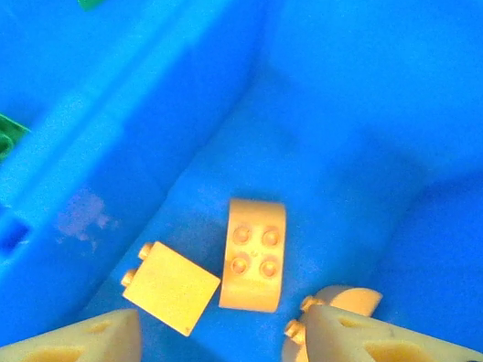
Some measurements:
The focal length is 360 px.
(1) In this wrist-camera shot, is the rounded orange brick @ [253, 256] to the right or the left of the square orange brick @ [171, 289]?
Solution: right
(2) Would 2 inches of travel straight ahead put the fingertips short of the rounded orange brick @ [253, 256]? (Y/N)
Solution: Y
